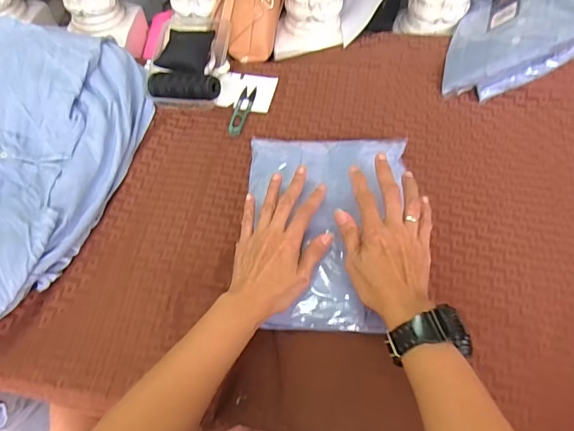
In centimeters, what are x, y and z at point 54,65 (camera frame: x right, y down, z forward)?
(-33.9, -21.8, 58.8)

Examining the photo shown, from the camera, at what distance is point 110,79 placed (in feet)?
1.99

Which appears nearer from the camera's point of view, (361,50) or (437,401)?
(437,401)

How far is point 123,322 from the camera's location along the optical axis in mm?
484

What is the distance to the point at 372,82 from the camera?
67.8 cm

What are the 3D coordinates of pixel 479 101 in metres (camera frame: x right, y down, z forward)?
(0.287, -0.172, 0.661)

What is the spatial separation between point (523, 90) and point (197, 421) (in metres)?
0.64

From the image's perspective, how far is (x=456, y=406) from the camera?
341 mm

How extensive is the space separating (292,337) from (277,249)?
0.10 metres

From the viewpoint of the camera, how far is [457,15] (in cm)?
69.9

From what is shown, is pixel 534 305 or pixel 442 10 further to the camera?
pixel 442 10

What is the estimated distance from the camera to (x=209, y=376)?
0.37 m

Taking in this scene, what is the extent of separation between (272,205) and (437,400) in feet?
0.86

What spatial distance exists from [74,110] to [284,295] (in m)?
0.40

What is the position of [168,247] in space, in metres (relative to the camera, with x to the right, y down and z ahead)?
(-0.154, 0.041, 0.537)

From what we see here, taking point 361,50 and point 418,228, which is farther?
point 361,50

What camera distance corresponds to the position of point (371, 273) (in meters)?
0.43

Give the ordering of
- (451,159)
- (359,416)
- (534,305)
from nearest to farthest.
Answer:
(359,416) < (534,305) < (451,159)

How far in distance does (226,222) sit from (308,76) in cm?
29.2

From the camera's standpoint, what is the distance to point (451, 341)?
0.38 metres

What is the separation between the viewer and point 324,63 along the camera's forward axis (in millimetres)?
700

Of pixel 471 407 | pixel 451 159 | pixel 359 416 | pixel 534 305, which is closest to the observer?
pixel 471 407

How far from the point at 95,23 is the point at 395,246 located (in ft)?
2.22
